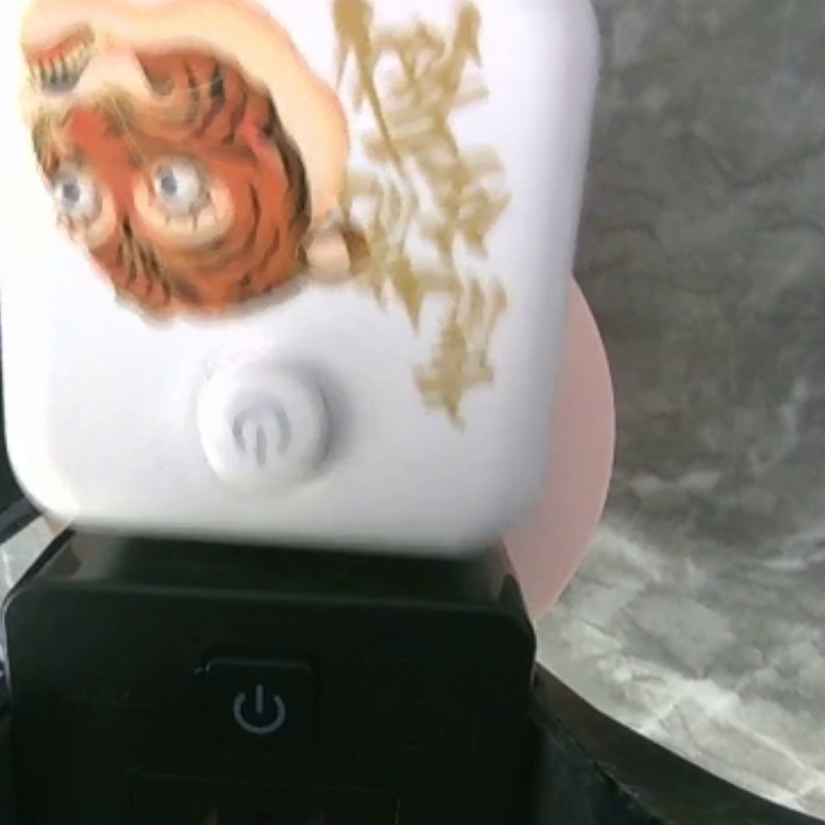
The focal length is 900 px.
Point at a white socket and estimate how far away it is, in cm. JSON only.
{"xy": [287, 248], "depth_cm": 8.7}
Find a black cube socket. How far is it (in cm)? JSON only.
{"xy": [264, 794], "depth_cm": 10.1}
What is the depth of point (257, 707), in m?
0.097
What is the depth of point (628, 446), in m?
0.171
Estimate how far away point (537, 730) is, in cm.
10.1
